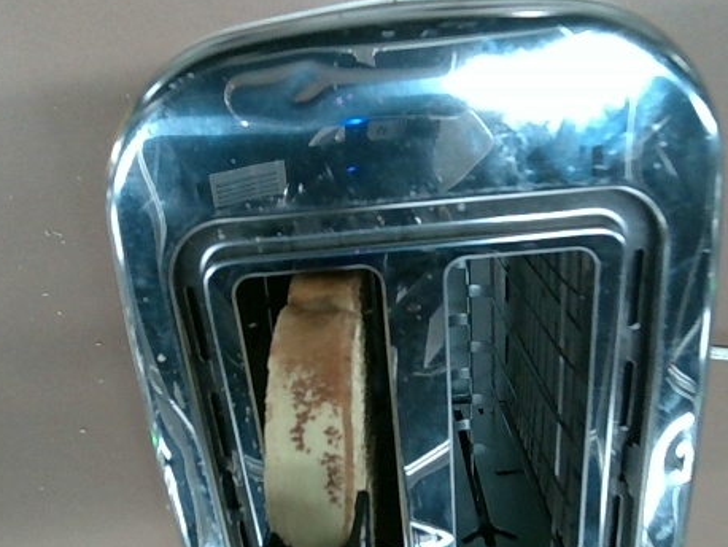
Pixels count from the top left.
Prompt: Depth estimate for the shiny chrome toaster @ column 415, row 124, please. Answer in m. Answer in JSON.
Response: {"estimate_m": 0.135}

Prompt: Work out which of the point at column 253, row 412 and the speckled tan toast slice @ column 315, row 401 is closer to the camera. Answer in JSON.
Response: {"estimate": "speckled tan toast slice @ column 315, row 401"}

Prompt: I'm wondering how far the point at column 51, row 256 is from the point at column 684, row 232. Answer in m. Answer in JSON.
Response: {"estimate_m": 0.316}

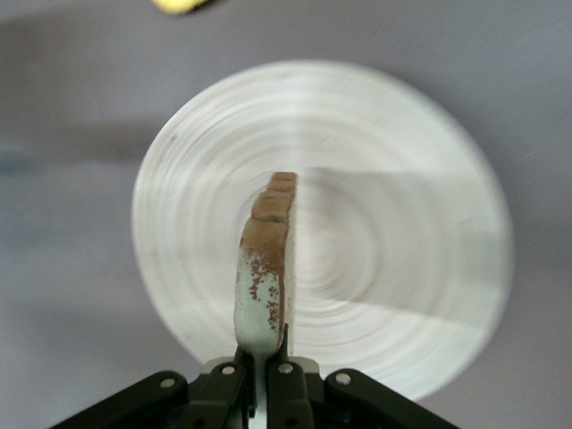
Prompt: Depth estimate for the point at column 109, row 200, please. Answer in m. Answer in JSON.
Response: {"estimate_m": 0.368}

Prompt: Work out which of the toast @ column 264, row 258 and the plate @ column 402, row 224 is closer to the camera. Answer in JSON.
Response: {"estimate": "toast"}

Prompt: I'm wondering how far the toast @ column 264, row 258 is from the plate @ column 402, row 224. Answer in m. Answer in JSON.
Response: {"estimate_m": 0.174}

